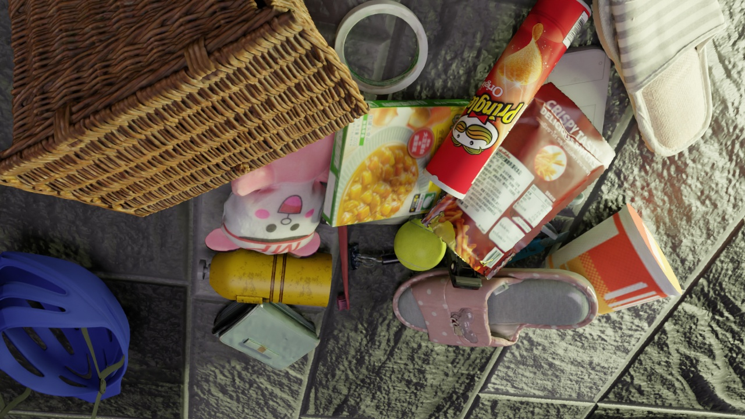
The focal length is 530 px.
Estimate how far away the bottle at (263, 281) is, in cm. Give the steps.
Edge pixels: (208, 275), (331, 280)
Physical span: about 15.8 cm
Span in the image = sqrt((331 - 208)^2 + (280 - 275)^2) = 123 px
Distance = focal length * physical span / span in the image = 530 * 15.8 / 123 = 68.1 cm
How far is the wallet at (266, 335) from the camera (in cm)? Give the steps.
Edge pixels: (222, 308), (310, 351)
Physical span: about 14.1 cm
Span in the image = sqrt((310 - 222)^2 + (351 - 308)^2) = 98 px
Distance = focal length * physical span / span in the image = 530 * 14.1 / 98 = 76.3 cm
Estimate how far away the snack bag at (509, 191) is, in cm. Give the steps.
Edge pixels: (585, 115), (461, 257)
Physical span: about 21.1 cm
Span in the image = sqrt((585 - 461)^2 + (257 - 115)^2) = 189 px
Distance = focal length * physical span / span in the image = 530 * 21.1 / 189 = 59.2 cm
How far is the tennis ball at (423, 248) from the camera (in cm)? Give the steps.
Edge pixels: (398, 229), (437, 265)
Physical span: about 6.6 cm
Span in the image = sqrt((437 - 398)^2 + (265 - 229)^2) = 53 px
Distance = focal length * physical span / span in the image = 530 * 6.6 / 53 = 66.0 cm
